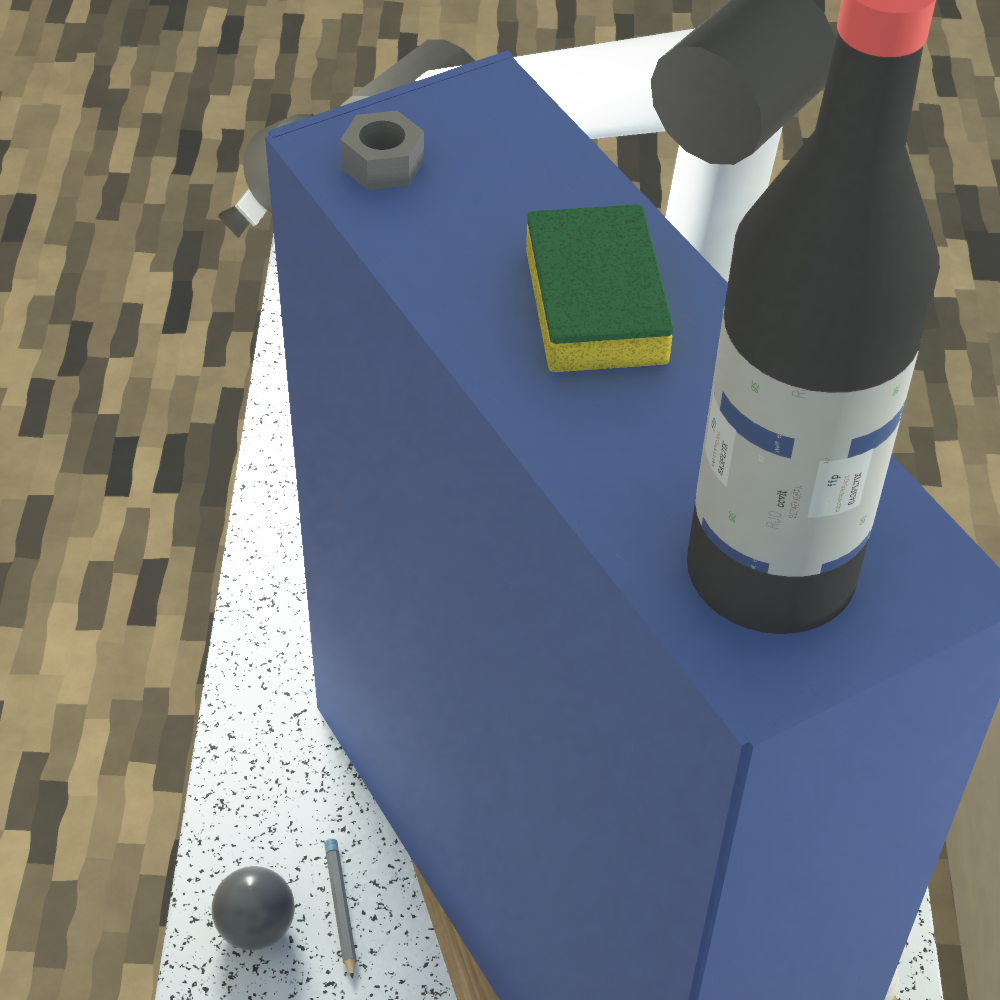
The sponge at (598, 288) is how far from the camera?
The depth is 0.93 metres.

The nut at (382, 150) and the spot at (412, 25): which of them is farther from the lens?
Looks like the spot at (412, 25).

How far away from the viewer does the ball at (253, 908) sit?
1.28 metres.

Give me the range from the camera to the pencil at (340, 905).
Estimated at 1.33 metres.

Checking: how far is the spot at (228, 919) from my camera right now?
Estimated at 1.28 metres.

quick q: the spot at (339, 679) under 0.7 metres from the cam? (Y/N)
N

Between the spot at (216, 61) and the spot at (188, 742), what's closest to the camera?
The spot at (188, 742) is closer.

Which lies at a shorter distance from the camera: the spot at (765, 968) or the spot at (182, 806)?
Closer: the spot at (765, 968)

